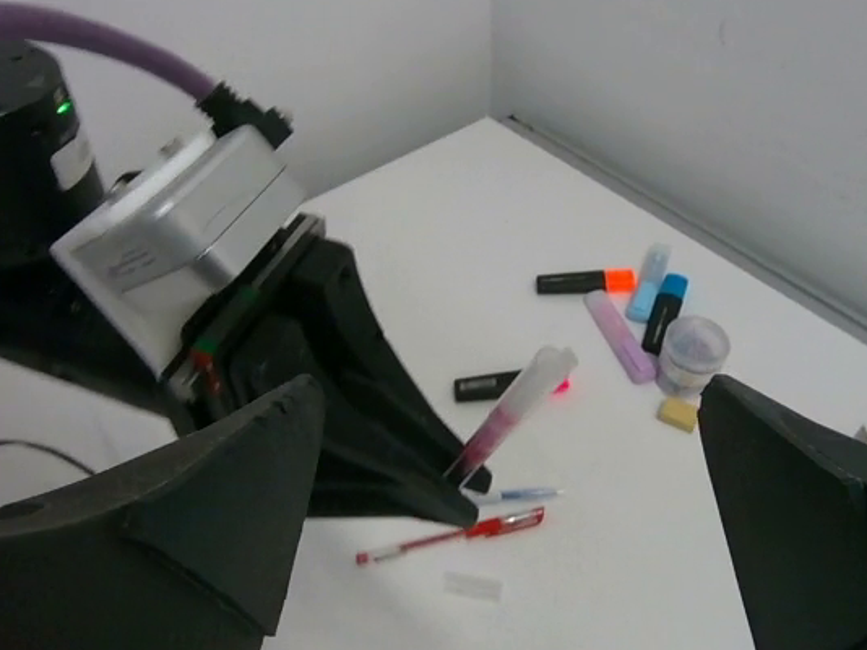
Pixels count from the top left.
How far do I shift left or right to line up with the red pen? It's 0.001 meters right.
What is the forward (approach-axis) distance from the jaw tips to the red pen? The red pen: 0.119 meters.
